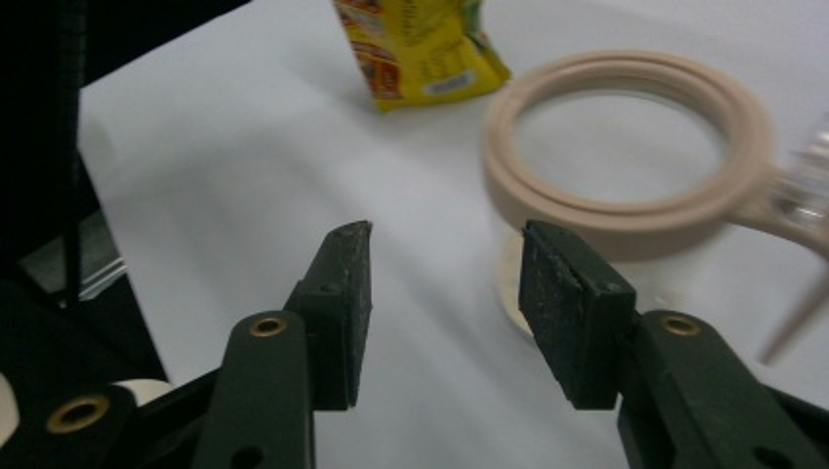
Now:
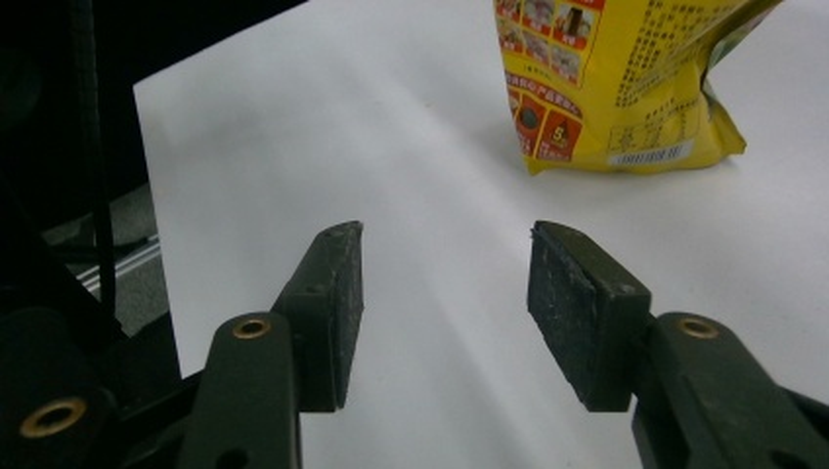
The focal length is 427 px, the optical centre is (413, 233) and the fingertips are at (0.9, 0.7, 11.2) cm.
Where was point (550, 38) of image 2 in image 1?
[362, 9]
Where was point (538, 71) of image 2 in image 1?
[365, 35]
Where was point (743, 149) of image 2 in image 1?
[511, 75]
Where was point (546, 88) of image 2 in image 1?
[372, 47]
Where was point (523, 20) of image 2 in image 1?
[347, 1]
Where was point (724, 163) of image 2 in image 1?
[503, 86]
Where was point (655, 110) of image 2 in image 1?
[436, 48]
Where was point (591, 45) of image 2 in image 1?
[385, 10]
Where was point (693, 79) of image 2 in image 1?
[455, 27]
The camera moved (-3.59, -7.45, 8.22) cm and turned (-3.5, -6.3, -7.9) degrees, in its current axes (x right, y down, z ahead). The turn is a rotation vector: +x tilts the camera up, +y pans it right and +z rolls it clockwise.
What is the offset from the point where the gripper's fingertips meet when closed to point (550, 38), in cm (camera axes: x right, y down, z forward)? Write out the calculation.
Match in image 1: (362, 9)
Lens distortion: small
Corrected for the turn = (362, 9) rotated by (3.5, 6.3, 7.9) degrees = (442, -26)
Disparity in x = 442 - 550 = -108 px
Pixels from centre = 442 - 413 = 29 px
Depth = (focal length × move right - pixels from centre × move ahead) / disparity = (427 × (-3.59) - 29 × 8.22) / (-108) = (-1532.93 - 238.38) / (-108) = -1771.31 / (-108) = 16.4 cm
Right of the camera = (x - centre x) × depth / focal length = (550 - 413) × 16.4 / 427 = 5.3 cm
Down from the camera = (y - centre y) × depth / focal length = (38 - 233) × 16.4 / 427 = -7.5 cm
Offset = (right, down, depth) - fingertips = (5.3, -7.5, 16.4) - (0.9, 0.7, 11.2) = (4.4, -8.2, 5.2) cm
If I closed now, would that point be between the fingertips? no
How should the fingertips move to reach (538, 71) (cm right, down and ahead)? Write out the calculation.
Match in image 1: (365, 35)
Lens distortion: small
Corrected for the turn = (365, 35) rotated by (3.5, 6.3, 7.9) degrees = (441, 1)
Disparity in x = 441 - 538 = -97 px
Pixels from centre = 441 - 413 = 28 px
Depth = (focal length × move right - pixels from centre × move ahead) / disparity = (427 × (-3.59) - 28 × 8.22) / (-97) = (-1532.93 - 230.16) / (-97) = -1763.09 / (-97) = 18.2 cm
Right of the camera = (x - centre x) × depth / focal length = (538 - 413) × 18.2 / 427 = 5.3 cm
Down from the camera = (y - centre y) × depth / focal length = (71 - 233) × 18.2 / 427 = -6.9 cm
Offset = (right, down, depth) - fingertips = (5.3, -6.9, 18.2) - (0.9, 0.7, 11.2) = (4.4, -7.6, 7.0) cm
If I closed now, would that point be between the fingertips? no
